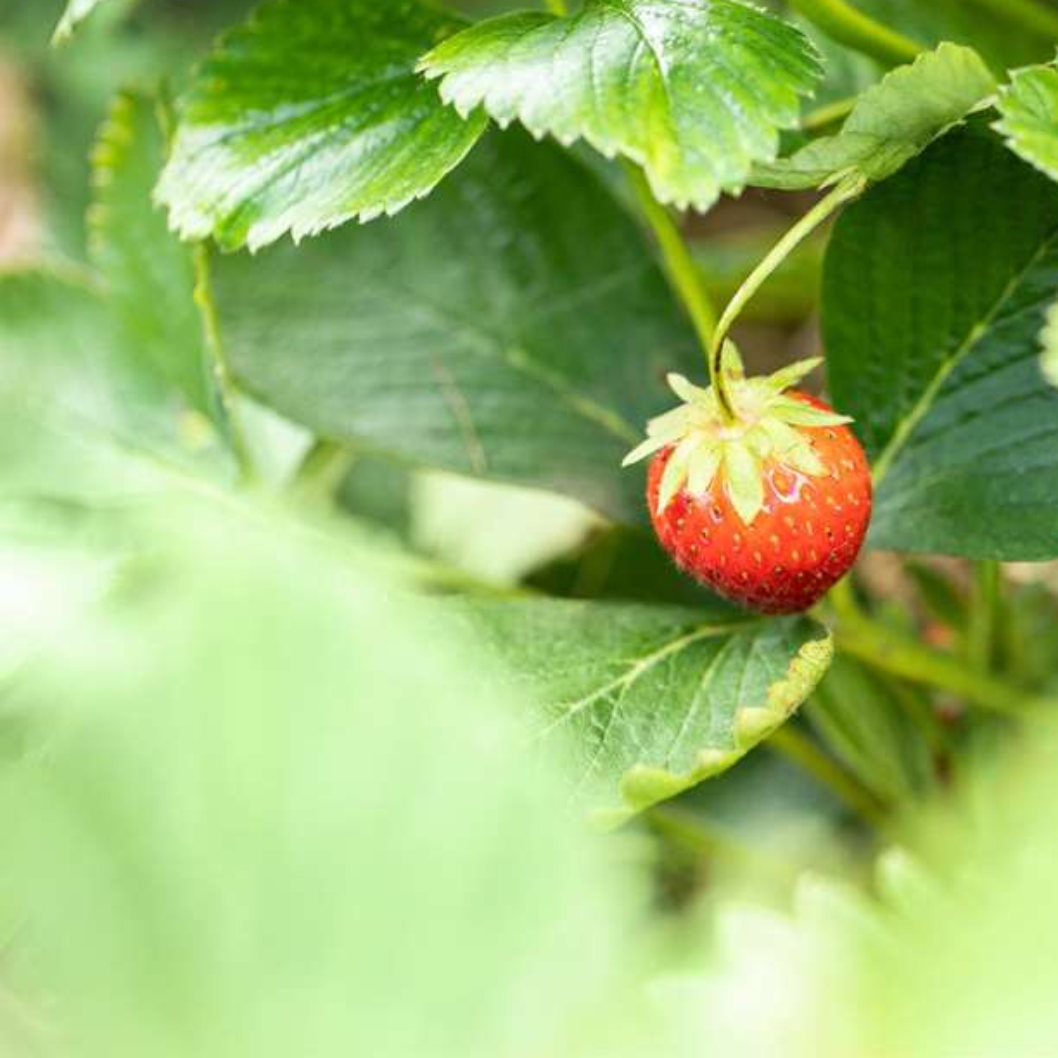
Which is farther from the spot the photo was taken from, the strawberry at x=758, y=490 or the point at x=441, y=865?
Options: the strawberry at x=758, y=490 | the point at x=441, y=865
the strawberry at x=758, y=490

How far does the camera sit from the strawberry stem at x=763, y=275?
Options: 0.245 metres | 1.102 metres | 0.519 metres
0.245 metres

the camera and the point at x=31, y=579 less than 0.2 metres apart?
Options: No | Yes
No

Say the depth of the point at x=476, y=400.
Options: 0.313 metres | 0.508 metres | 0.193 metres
0.313 metres

